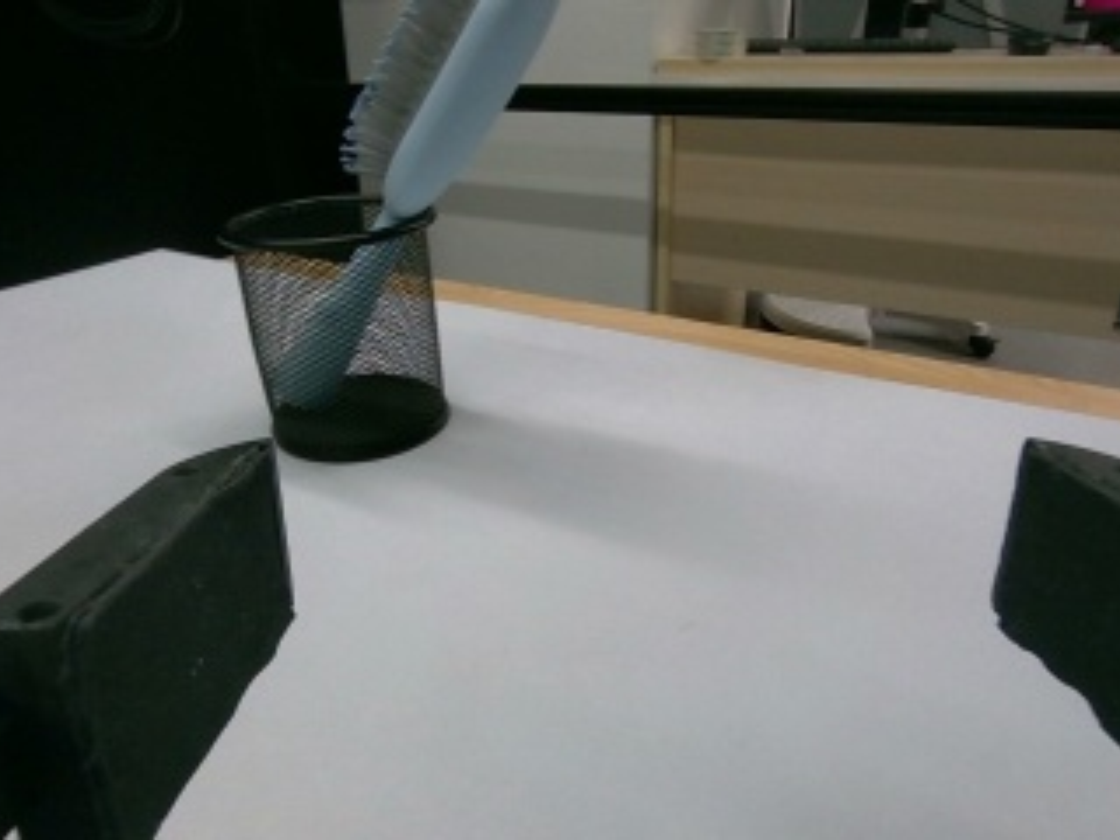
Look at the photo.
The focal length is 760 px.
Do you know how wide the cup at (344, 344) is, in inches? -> 3.0
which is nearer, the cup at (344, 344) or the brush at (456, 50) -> brush
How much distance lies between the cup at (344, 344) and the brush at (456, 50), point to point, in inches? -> 4.7
